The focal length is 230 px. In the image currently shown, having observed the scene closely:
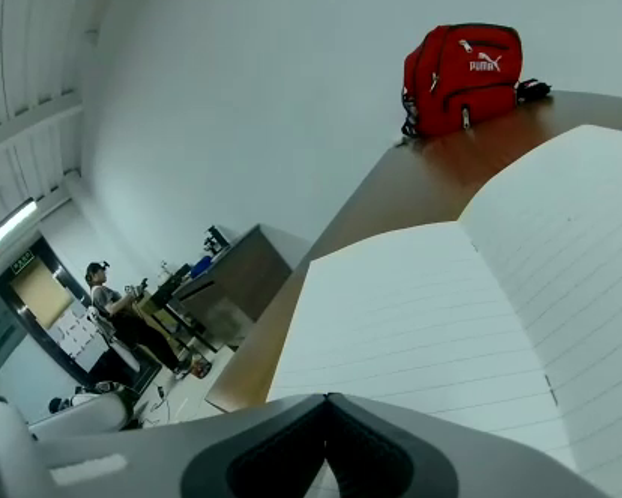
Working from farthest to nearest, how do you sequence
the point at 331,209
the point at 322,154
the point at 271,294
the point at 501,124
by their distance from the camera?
the point at 271,294 → the point at 331,209 → the point at 322,154 → the point at 501,124

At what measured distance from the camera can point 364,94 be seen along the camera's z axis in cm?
78.7

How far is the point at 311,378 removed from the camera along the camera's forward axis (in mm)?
140

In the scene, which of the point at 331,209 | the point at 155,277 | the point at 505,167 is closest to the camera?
the point at 505,167

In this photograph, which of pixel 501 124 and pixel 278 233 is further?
pixel 278 233

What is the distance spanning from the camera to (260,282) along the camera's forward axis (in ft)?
4.40

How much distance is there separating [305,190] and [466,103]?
31.67 inches

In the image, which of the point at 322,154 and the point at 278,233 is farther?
the point at 278,233

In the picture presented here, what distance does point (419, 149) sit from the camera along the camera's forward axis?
546mm

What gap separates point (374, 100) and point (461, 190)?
75.0 cm

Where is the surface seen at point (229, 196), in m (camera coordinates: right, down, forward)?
(-0.508, -0.334, 1.402)

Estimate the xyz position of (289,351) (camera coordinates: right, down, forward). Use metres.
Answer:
(-0.019, 0.084, 0.176)

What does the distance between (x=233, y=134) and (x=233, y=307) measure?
930 mm

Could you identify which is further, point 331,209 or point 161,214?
point 161,214

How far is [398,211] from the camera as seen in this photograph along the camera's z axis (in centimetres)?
27.9

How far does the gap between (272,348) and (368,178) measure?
1.711ft

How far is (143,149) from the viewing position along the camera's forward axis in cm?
149.2

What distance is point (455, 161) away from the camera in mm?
316

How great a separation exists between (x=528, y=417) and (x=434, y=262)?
124mm

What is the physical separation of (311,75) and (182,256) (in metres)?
1.96

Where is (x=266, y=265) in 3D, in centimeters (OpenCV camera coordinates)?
(-27.7, 9.9, 141.1)

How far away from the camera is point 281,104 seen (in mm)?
947

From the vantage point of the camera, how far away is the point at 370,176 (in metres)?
0.60
